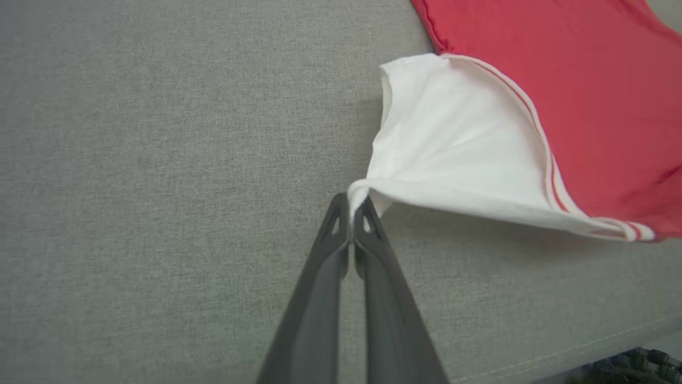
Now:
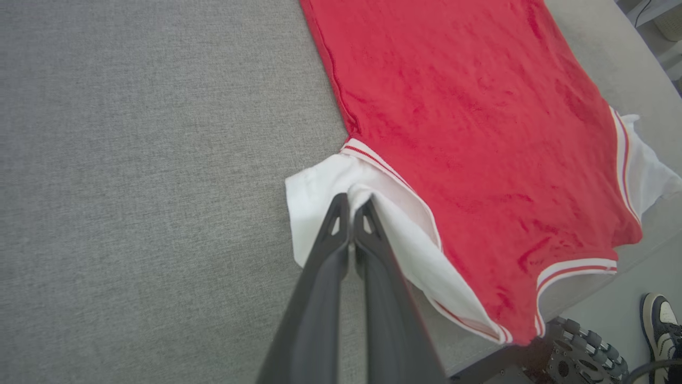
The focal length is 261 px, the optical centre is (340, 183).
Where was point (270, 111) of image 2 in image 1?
[378, 58]
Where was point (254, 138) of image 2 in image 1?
[364, 79]
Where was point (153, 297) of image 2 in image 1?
[267, 201]
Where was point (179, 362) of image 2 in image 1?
[283, 268]
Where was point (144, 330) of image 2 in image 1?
[255, 230]
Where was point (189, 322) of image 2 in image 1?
[297, 231]
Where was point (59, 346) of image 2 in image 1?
[177, 233]
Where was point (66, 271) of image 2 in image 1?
[195, 168]
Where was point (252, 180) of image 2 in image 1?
[361, 112]
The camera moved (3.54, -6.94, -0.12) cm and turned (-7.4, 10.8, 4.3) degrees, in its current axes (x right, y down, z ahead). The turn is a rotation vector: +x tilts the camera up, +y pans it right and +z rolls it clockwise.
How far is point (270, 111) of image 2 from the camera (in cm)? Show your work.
Match in image 1: (378, 58)
Lens distortion: small
Corrected for the turn = (378, 58) rotated by (7.4, -10.8, -4.3) degrees = (318, 14)
Shift in y = 14 - 111 = -97 px
Pixels from centre = 14 - 183 = -169 px
Depth = (focal length * move down - pixels from centre * move ahead) / shift = (261 * (-6.94) - (-169) * (-0.12)) / (-97) = (-1811.34 - 20.28) / (-97) = -1831.62 / (-97) = 18.9 cm
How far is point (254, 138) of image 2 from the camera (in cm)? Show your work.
Match in image 1: (364, 79)
Lens distortion: small
Corrected for the turn = (364, 79) rotated by (7.4, -10.8, -4.3) degrees = (305, 37)
Shift in y = 37 - 138 = -101 px
Pixels from centre = 37 - 183 = -146 px
Depth = (focal length * move down - pixels from centre * move ahead) / shift = (261 * (-6.94) - (-146) * (-0.12)) / (-101) = (-1811.34 - 17.52) / (-101) = -1828.86 / (-101) = 18.1 cm
